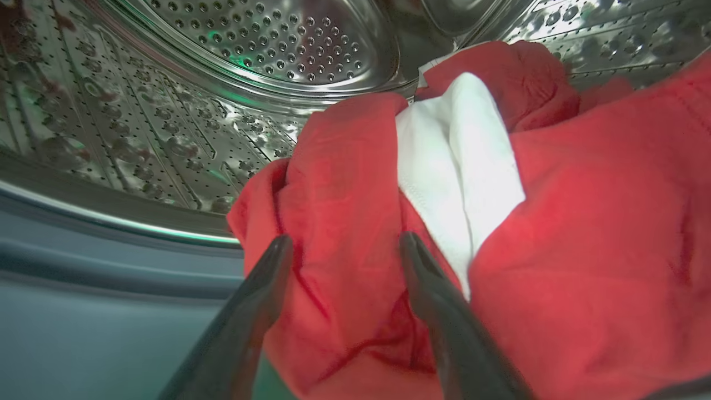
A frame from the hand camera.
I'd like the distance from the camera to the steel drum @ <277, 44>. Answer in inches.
Estimated at 13.1 in.
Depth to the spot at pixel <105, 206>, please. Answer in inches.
About 4.9 in.
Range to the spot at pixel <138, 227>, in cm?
Around 12.5 cm.
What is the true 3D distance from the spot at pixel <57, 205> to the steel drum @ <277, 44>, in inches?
It comes to 12.0 in.
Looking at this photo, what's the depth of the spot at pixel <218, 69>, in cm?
Somewhere near 33.8 cm.
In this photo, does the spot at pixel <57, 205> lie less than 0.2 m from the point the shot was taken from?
yes
